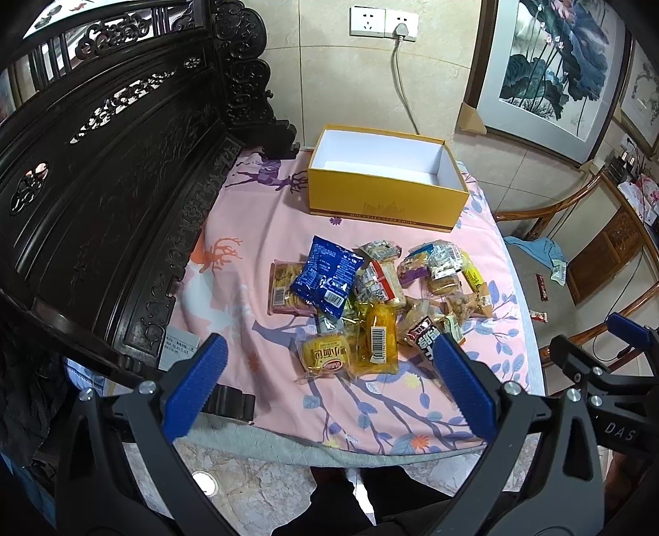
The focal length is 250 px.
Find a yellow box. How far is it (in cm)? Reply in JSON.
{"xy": [349, 177], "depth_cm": 45.9}
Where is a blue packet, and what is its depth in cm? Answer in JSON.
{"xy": [325, 280], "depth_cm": 39.8}
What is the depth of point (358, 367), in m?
0.339
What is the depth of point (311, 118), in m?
0.670
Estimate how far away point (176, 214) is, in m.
0.416
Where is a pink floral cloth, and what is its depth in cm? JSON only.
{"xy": [259, 220], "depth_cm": 54.5}
